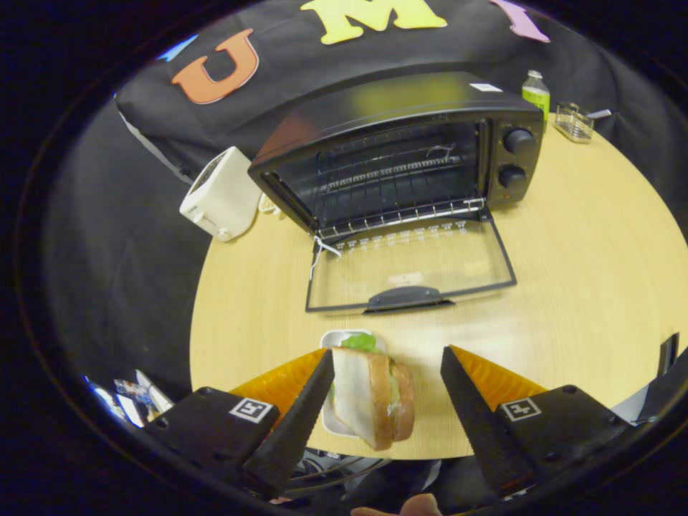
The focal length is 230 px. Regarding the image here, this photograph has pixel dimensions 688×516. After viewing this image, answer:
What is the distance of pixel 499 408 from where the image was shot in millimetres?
53

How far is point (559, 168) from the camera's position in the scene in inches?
10.33

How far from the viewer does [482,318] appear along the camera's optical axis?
0.725 feet

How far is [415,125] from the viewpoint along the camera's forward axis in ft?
0.567

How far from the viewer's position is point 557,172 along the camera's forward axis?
26.2 centimetres

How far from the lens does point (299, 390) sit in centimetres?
9.3

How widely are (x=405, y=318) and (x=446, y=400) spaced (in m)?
0.127

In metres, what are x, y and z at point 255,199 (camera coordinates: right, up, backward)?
(-0.219, 0.157, -0.510)

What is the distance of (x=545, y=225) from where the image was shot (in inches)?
9.44

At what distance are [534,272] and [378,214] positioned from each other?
235 mm

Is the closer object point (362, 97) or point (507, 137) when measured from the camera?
point (507, 137)

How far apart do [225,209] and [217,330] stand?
27.4 cm

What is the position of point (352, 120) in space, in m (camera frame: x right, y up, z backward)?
(0.000, 0.166, -0.202)

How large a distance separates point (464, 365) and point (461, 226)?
253 millimetres

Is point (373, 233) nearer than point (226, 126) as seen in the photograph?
Yes

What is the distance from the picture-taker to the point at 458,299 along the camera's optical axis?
24.1 cm

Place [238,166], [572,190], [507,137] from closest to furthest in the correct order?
[507,137]
[572,190]
[238,166]

